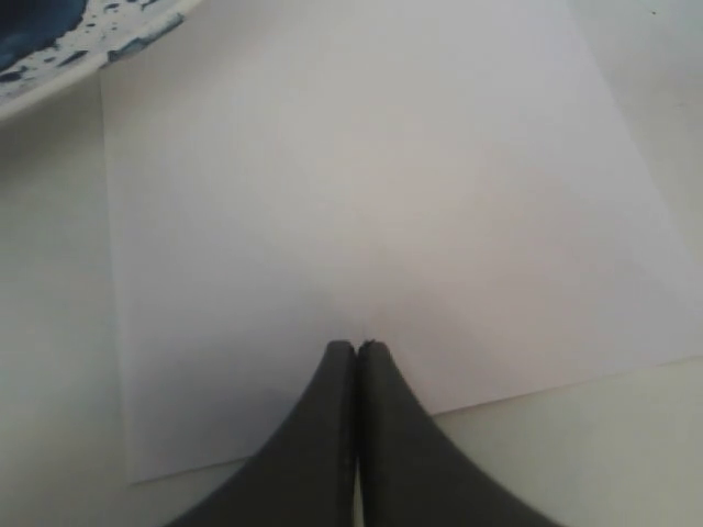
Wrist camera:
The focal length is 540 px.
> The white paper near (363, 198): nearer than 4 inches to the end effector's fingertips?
Yes
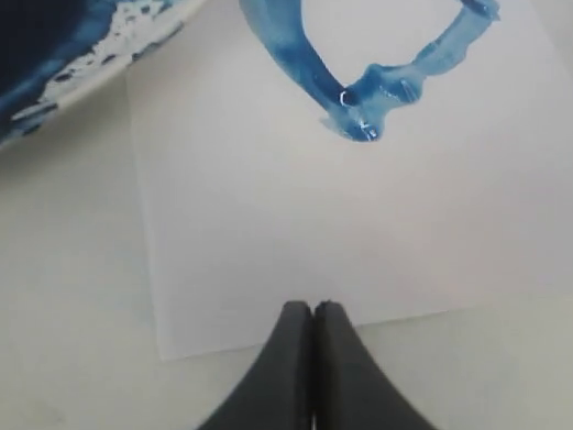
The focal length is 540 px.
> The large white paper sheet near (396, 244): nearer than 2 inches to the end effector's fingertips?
No
